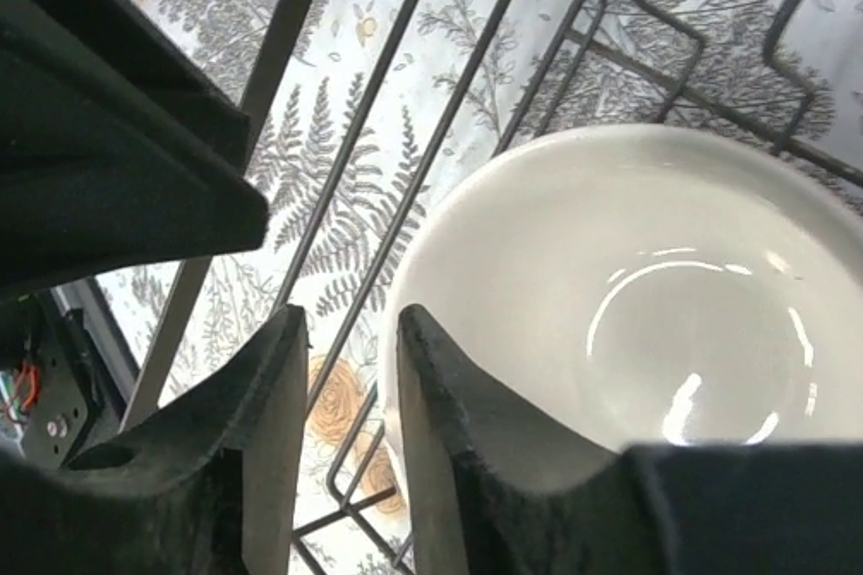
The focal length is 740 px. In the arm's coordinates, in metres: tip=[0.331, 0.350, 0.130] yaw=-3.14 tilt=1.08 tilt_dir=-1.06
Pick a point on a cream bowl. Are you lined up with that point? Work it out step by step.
Cream bowl: at (668, 306)
Where the gripper would land if lowered vertically: (609, 284)
Gap right in the image ≈ 0.026 m
Gap up in the image ≈ -0.004 m
Image right, in the arm's axes = (cos(yaw), sin(yaw)) = (cos(-3.14), sin(-3.14)) = (-1.000, -0.002)
Image up, in the arm's axes = (-sin(yaw), cos(yaw)) = (0.002, -1.000)
Move = gap right × image right + gap up × image up = 0.026 × (-1.000, -0.002) + (-0.004) × (0.002, -1.000) = (-0.026, 0.004) m
Target = tip + move = (0.331, 0.350) + (-0.026, 0.004) = (0.305, 0.354) m
Length of the move = √((-0.026)² + 0.004²) = 0.026 m
Lined up (within 0.02 m)? 0.026 ≥ 0.02, so no
